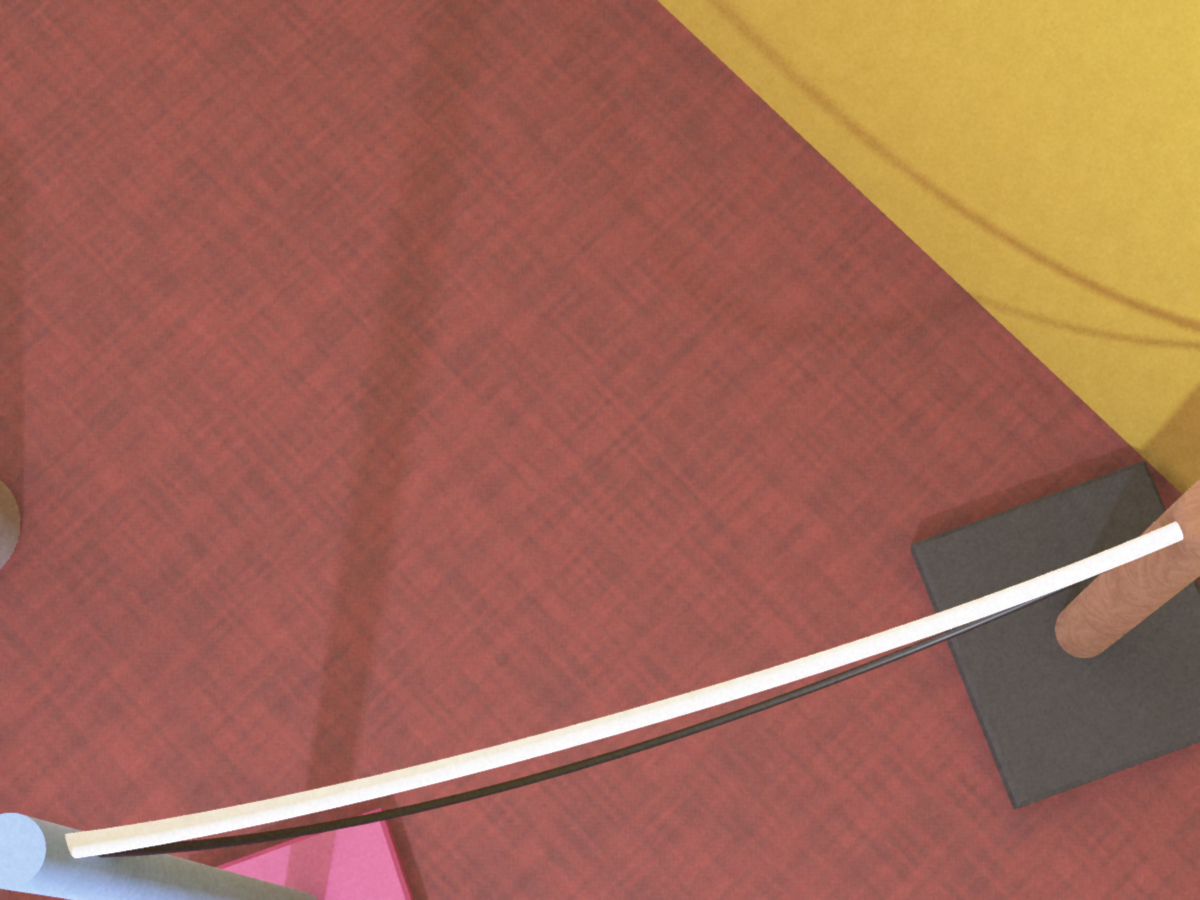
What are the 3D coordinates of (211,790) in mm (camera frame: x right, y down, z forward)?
(-164, 144, 935)

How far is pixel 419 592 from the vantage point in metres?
0.952

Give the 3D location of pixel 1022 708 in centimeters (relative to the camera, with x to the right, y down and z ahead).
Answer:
(17.5, 10.7, 91.8)

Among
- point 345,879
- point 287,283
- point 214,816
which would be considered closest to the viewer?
point 214,816

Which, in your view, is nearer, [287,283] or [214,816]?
[214,816]

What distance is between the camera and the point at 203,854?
3.047 ft

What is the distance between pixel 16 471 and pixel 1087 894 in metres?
0.492

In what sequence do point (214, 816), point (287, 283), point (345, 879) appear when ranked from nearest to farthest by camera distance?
point (214, 816)
point (345, 879)
point (287, 283)

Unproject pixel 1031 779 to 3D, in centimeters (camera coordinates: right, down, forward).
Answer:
(17.7, 13.5, 91.1)

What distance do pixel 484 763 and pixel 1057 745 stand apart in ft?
1.159

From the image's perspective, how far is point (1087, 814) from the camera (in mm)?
922

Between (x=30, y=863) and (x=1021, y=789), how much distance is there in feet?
1.670

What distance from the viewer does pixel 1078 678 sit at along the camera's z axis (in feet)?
3.019

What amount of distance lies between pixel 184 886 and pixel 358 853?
0.875 feet

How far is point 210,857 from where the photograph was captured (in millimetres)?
928

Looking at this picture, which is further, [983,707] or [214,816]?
[983,707]

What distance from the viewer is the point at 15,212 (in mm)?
999

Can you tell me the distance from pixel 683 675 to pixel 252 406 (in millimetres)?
223

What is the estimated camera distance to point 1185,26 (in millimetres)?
656

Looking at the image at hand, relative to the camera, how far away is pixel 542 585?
0.951 m

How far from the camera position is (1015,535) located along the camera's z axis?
3.068ft

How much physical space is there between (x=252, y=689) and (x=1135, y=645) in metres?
0.372

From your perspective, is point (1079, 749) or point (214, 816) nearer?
point (214, 816)
